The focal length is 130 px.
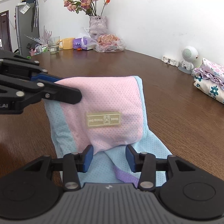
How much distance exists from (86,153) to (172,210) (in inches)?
3.38

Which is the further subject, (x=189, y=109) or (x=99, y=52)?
(x=99, y=52)

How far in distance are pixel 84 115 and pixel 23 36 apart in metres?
3.31

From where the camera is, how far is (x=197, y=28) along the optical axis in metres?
0.41

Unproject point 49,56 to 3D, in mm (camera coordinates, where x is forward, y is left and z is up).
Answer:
(646, 365, 332)

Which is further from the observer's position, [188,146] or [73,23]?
[73,23]

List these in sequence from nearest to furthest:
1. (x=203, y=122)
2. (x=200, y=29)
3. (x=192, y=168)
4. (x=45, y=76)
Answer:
(x=192, y=168) < (x=45, y=76) < (x=203, y=122) < (x=200, y=29)

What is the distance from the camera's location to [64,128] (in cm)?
14.6

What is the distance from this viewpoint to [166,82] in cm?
38.3

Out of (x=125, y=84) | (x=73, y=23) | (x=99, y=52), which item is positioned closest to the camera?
(x=125, y=84)

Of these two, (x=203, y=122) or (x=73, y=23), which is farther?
(x=73, y=23)

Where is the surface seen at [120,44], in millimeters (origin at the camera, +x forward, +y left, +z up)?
(694, -55, 407)

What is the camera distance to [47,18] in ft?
5.48

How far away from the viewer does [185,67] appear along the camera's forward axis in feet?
1.70

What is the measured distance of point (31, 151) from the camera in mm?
166

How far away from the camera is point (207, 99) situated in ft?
1.05

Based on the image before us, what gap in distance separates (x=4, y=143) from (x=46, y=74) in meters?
0.16

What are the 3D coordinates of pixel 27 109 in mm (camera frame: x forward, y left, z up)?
(248, 193, 7)

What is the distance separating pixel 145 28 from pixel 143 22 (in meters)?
0.04

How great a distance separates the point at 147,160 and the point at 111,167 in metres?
0.07

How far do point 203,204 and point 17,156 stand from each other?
0.23 metres

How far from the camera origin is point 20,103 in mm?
85

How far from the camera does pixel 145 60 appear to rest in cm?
58.2
